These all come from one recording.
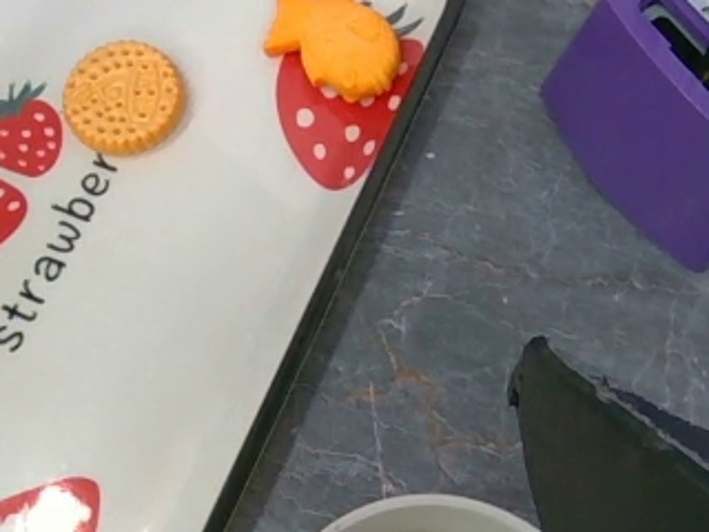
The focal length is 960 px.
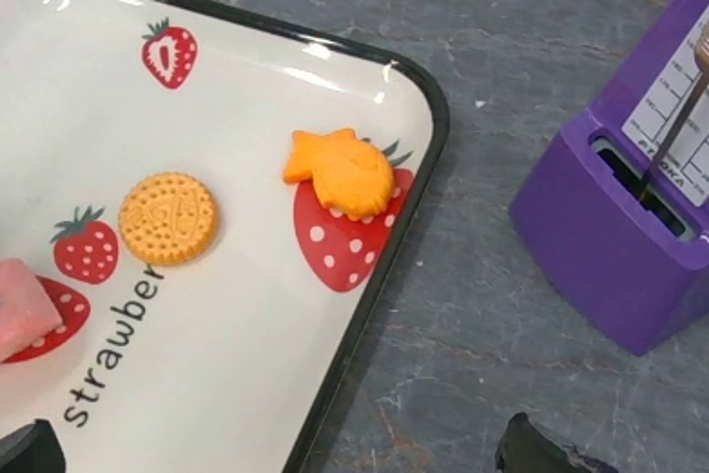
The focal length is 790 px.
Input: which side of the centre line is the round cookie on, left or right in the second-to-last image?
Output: left
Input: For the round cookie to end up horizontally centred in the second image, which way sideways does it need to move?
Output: right
